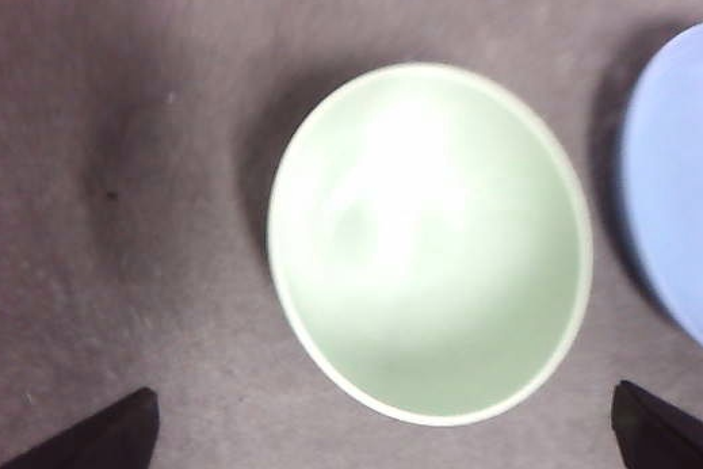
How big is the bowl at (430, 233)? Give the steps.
Physical span ≈ 13.6 cm
Edge pixels: (430, 64), (430, 424)
Apparent span = 424 - 64 = 360 px
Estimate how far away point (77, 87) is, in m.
0.239
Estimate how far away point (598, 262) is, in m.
0.332
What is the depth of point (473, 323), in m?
0.272
